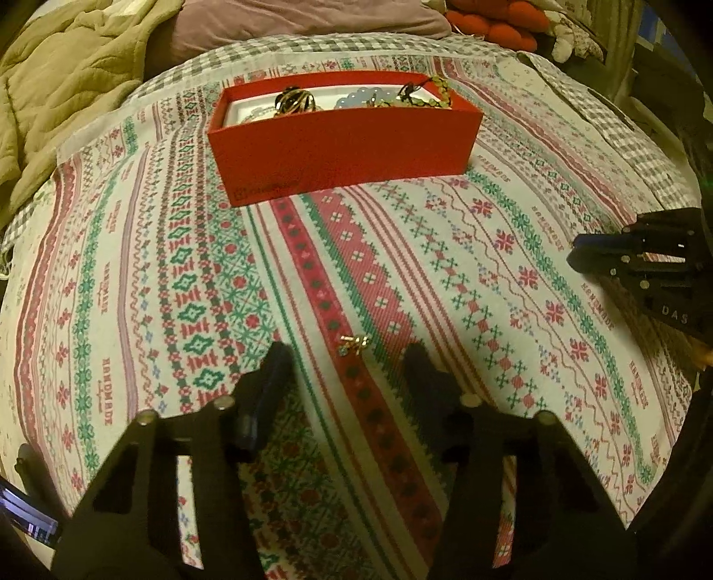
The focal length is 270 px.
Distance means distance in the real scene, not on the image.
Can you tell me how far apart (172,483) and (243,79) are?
0.399 m

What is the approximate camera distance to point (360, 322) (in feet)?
0.419

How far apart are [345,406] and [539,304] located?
4.87 inches

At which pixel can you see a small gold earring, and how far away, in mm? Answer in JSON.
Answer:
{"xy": [354, 345], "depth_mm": 122}

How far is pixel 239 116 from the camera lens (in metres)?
0.169

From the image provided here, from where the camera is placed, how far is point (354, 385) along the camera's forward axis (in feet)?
0.365

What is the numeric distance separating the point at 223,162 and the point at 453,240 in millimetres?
143

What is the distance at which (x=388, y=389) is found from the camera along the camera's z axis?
0.363 ft

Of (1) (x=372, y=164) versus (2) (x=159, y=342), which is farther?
(1) (x=372, y=164)

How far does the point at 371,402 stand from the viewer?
4.22 inches

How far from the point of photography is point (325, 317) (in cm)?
12.8

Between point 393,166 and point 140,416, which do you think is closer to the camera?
point 140,416

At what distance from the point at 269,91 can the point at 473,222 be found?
0.187m

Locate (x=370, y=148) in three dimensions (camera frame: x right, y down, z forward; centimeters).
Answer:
(1.6, -8.3, 15.8)

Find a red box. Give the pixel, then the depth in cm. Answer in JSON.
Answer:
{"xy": [343, 142], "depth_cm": 15.0}

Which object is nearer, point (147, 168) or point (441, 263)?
point (441, 263)

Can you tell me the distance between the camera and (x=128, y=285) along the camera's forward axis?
0.429ft

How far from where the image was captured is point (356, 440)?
0.318 feet

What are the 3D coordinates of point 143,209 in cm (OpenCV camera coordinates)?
(-15.4, -5.4, 16.2)
